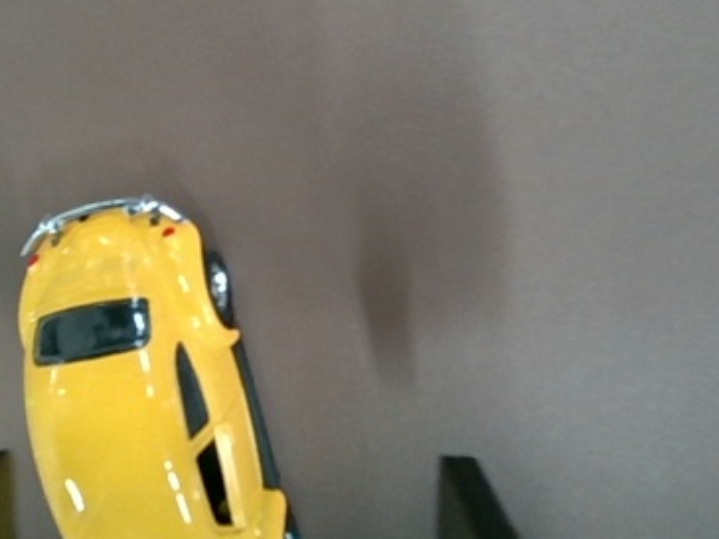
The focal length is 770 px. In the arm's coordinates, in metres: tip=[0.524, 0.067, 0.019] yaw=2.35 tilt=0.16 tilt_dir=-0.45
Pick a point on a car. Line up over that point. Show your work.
Car: at (153, 417)
Going straight down, the gripper lands at: (233, 476)
Error right in the image ≈ -0.012 m
Error up in the image ≈ 0.019 m
Image right, in the arm's axes = (cos(yaw), sin(yaw)) = (cos(2.35), sin(2.35)) = (-0.703, 0.711)
Image up, in the arm's axes = (-sin(yaw), cos(yaw)) = (-0.711, -0.703)
Move = error right × image right + error up × image up = -0.012 × (-0.703, 0.711) + 0.019 × (-0.711, -0.703) = (-0.005, -0.022) m
New position = tip + move = (0.524, 0.067) + (-0.005, -0.022) = (0.519, 0.045) m
Length of the move = √((-0.005)² + (-0.022)²) = 0.023 m
Lined up before the move (within 0.02 m)? 0.023 ≥ 0.02, so no
